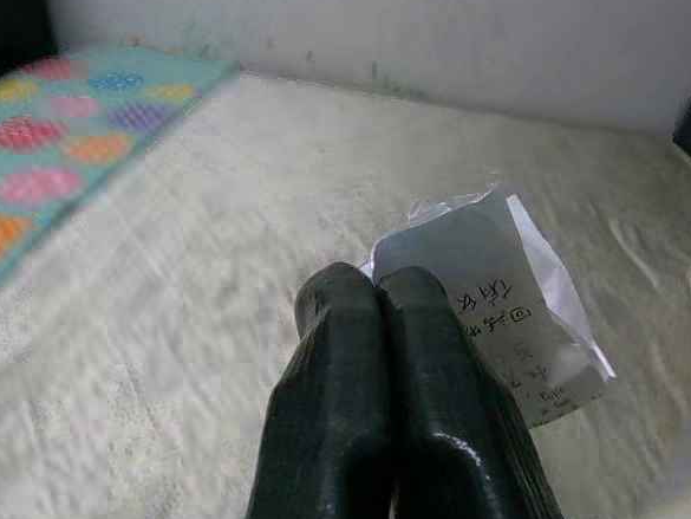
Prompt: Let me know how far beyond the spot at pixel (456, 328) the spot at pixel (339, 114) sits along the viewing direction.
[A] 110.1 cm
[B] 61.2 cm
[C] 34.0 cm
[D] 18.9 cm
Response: A

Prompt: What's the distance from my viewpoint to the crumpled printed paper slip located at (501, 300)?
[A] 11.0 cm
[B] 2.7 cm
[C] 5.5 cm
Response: A

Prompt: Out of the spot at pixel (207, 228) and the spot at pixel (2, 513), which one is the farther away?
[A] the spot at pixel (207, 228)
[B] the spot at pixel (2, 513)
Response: A

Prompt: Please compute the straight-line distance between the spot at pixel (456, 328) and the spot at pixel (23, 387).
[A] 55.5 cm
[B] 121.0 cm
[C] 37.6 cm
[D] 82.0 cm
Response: A

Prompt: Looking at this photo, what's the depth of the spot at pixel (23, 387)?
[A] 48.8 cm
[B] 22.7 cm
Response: A

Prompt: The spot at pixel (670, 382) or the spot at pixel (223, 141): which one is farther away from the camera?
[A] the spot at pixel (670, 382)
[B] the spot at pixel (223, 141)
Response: B

